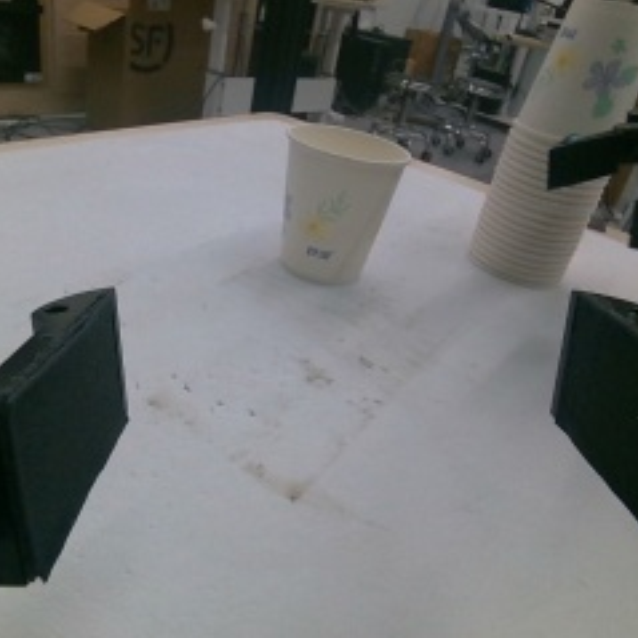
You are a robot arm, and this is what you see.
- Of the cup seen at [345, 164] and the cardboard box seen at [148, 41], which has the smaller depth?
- the cup
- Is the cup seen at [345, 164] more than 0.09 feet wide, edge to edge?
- yep
